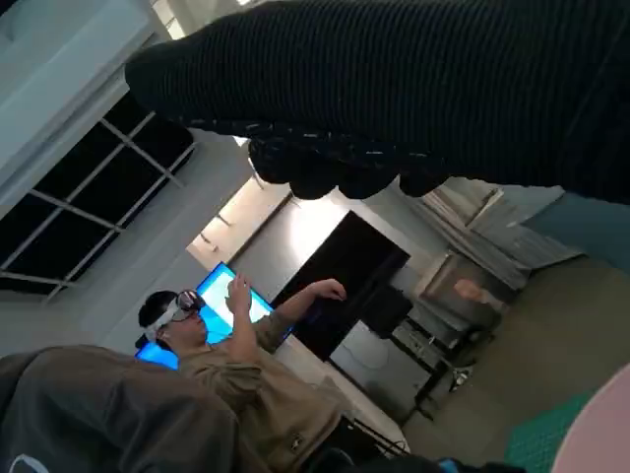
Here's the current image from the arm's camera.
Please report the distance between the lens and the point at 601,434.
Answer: 26 centimeters.
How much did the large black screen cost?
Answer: Can't tell from the photo.
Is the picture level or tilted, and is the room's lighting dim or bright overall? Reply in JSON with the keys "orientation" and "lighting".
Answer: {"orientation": "tilted", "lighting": "dim"}
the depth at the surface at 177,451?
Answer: 41 centimeters.
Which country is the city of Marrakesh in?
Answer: Marrakesh is in Morocco.
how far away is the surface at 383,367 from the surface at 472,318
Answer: 87 centimeters.
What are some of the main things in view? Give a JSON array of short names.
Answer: ["person", "headset", "lit screen", "large dark screen", "window panes", "black ribbed fabric", "curtain", "floor"]
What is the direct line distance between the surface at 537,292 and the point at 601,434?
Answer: 312 centimeters.
